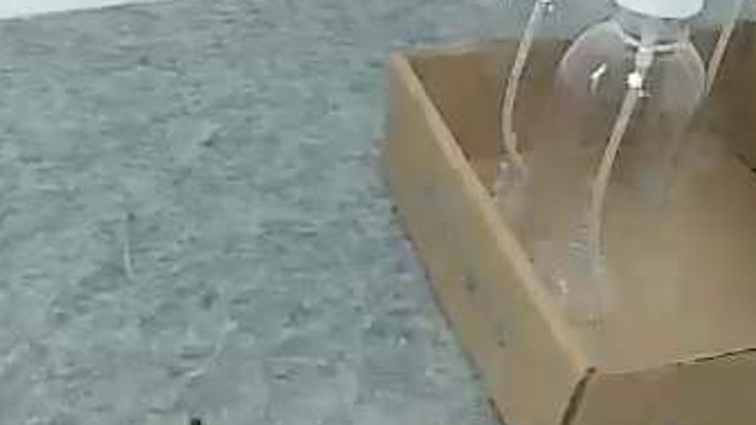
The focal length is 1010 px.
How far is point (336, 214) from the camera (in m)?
0.40
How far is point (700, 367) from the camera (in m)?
0.27
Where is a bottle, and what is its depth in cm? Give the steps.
Location: (628, 84)
Edges: (565, 53), (698, 104)
Size in the image = sqrt((698 - 565)**2 + (104 - 53)**2) = 142 px
Actual size ~ 4.1 cm
Distance from the camera = focal length * actual size / size in the image = 1010 * 4.1 / 142 = 29.2 cm
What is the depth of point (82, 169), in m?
0.41
